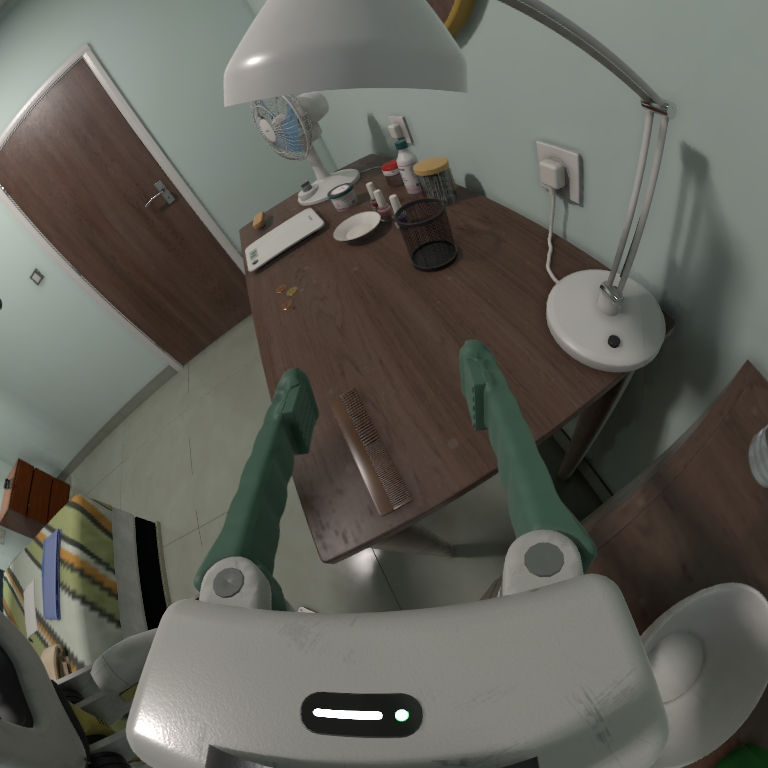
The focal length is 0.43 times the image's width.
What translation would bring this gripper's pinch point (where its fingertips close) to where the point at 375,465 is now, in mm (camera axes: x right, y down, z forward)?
(-11, 94, 196)

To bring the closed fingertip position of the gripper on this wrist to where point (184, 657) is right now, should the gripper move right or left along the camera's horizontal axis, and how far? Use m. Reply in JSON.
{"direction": "left", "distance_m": 0.040}

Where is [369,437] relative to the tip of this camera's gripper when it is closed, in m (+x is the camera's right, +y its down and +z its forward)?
(-0.018, 0.065, 0.217)

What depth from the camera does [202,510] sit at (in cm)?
137.0

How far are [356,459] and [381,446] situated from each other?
3.4 centimetres

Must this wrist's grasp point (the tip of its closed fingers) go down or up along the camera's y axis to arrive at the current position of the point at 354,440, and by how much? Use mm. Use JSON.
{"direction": "down", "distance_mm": 69}

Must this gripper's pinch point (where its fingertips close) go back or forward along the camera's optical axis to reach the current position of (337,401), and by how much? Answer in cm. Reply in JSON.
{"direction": "forward", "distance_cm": 26.2}

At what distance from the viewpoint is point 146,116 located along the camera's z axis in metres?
0.943

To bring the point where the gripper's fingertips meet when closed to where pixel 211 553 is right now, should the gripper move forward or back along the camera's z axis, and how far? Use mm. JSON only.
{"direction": "back", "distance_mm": 98}

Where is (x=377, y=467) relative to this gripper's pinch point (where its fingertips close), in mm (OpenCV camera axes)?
(-8, 96, 193)

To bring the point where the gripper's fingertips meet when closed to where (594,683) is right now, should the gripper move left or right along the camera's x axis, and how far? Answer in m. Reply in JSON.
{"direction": "right", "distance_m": 0.031}

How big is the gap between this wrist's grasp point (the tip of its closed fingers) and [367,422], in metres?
0.235

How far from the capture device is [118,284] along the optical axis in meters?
1.471

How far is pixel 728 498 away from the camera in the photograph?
0.575ft

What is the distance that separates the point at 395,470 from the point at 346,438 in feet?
0.258

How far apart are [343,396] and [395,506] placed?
0.555ft

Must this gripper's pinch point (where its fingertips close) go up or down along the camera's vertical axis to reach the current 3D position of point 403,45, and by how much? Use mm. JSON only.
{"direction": "up", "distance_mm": 132}

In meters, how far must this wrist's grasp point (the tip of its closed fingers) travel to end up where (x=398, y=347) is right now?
0.286

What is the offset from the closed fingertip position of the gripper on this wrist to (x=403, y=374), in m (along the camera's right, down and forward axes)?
(0.024, -0.012, 0.253)

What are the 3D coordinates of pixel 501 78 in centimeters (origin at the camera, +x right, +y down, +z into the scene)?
(17.8, -46.4, 32.8)
